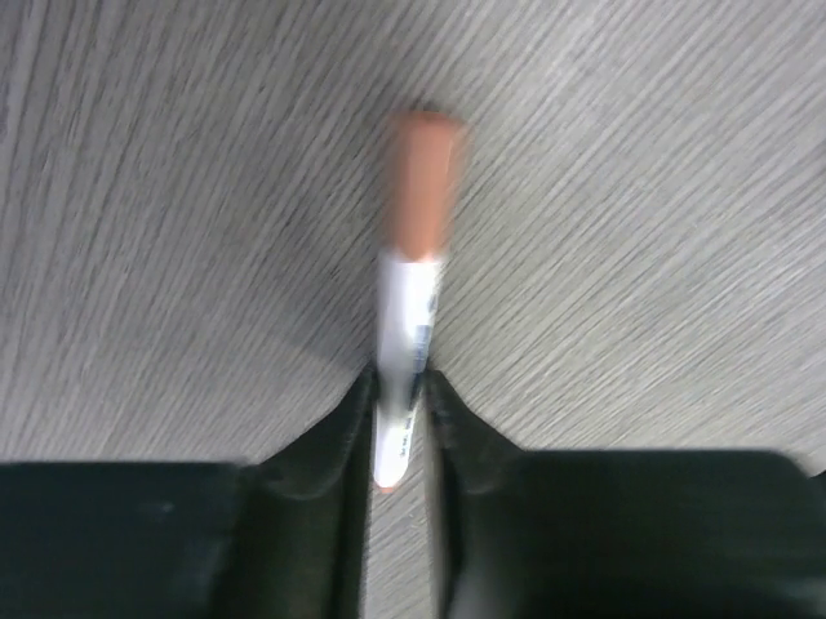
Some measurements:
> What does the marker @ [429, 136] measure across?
0.015 m.
